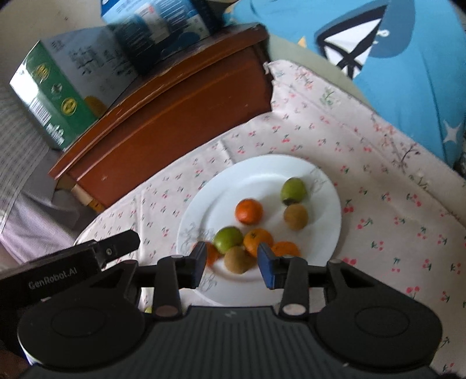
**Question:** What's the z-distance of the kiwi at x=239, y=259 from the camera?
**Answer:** 21.2 cm

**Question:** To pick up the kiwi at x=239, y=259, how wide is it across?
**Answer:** 2.9 cm

